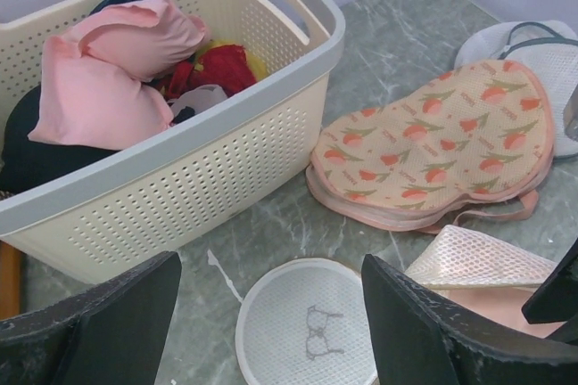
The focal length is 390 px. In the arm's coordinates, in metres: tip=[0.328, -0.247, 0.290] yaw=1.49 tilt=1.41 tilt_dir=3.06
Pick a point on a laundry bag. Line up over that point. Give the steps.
Laundry bag: at (433, 153)
Going straight down, the gripper lands at: (284, 370)
Gap right in the image ~ 0.185 m
Gap up in the image ~ 0.256 m
Image right, in the arm's axes = (cos(yaw), sin(yaw)) = (cos(1.49), sin(1.49)) = (0.081, 0.997)
Image up, in the arm's axes = (-sin(yaw), cos(yaw)) = (-0.997, 0.081)
Move = gap right * image right + gap up * image up = 0.185 * (0.081, 0.997) + 0.256 * (-0.997, 0.081) = (-0.240, 0.205) m
Target = tip + move = (0.328, -0.247) + (-0.240, 0.205) = (0.088, -0.042) m
Length of the move = sqrt((-0.240)**2 + 0.205**2) = 0.316 m
Lined up before the move (within 0.02 m)? 0.316 >= 0.02, so no
